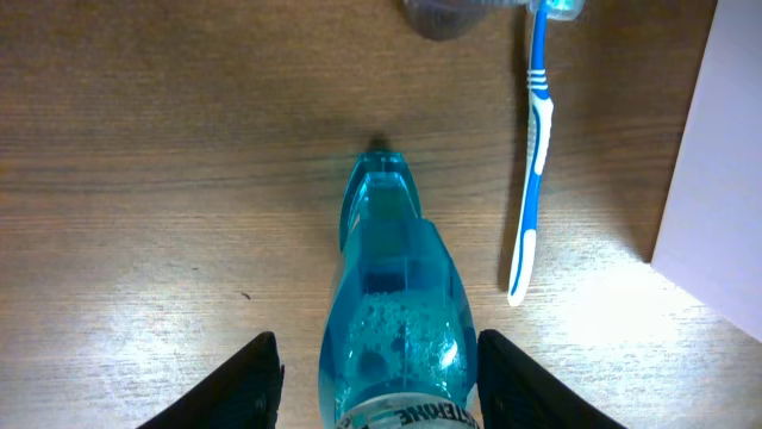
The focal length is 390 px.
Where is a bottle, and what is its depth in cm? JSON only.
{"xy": [398, 352], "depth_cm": 8.0}
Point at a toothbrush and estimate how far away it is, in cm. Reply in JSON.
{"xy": [541, 103], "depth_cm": 18.5}
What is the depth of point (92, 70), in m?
0.186
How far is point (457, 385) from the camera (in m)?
0.081
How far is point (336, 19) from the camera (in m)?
0.181
